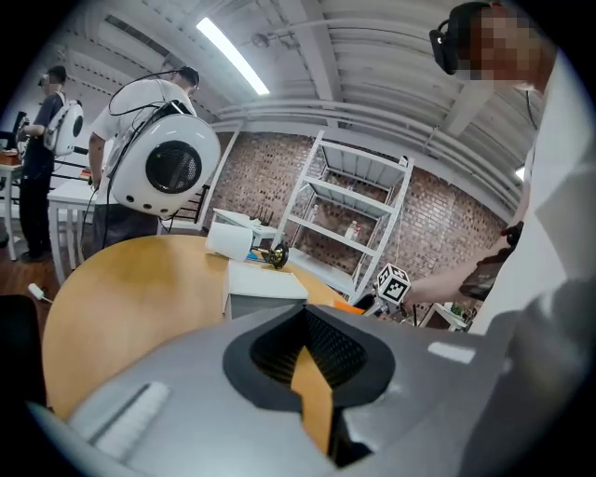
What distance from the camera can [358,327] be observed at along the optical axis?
6.9 centimetres

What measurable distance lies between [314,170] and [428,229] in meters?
2.006

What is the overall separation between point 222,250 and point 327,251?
1764 mm

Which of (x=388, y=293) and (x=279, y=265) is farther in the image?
(x=279, y=265)

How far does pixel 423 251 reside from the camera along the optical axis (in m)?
1.661

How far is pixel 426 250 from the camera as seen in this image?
5.377ft

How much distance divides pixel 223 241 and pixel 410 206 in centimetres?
231.6

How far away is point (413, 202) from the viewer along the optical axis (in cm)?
171.4

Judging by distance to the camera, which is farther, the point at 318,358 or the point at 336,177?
the point at 336,177

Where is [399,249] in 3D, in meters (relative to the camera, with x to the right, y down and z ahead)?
(1.434, 0.183, 1.792)

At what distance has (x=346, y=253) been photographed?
6.658 feet

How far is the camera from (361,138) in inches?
84.31

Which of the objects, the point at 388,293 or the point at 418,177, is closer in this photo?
the point at 388,293

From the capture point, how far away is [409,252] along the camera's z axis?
1.736 meters

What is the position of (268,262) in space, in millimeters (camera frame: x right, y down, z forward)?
(-167, 137, 732)

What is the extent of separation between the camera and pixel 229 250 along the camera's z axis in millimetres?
540

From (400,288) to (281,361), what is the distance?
36.5 centimetres

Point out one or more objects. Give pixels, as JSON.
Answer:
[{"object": "box", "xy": [265, 284]}]
